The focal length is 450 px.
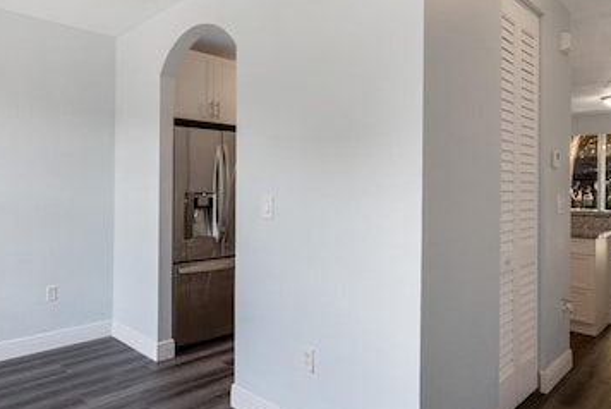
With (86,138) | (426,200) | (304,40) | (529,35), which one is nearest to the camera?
(426,200)

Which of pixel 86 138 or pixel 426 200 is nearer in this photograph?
pixel 426 200

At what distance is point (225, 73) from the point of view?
404 cm

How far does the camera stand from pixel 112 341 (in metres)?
3.78

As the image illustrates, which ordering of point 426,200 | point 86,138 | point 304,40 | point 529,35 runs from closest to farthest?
point 426,200
point 304,40
point 529,35
point 86,138

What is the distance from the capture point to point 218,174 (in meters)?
3.84

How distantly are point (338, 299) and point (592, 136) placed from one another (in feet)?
28.5

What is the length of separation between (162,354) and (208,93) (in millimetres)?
2185

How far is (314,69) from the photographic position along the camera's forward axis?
2309 millimetres

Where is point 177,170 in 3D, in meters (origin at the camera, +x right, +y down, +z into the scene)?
(-1.04, -0.27, 3.54)

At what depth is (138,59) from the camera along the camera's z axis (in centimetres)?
357

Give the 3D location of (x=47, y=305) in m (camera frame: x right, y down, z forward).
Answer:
(-2.11, 0.81, 3.50)

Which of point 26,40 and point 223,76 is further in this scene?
point 223,76

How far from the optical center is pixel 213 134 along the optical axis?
3828 millimetres

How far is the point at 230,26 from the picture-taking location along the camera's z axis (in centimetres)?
276

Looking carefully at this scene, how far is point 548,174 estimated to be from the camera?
326 cm

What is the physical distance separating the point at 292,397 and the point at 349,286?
75 centimetres

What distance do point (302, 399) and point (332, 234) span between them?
0.89 m

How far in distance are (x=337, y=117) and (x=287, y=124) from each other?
1.13 feet

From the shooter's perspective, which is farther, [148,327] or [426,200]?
[148,327]

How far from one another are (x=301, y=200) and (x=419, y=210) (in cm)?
68

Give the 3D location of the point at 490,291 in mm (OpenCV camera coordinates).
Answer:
(929, 439, 2503)

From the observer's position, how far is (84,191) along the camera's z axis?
12.1ft
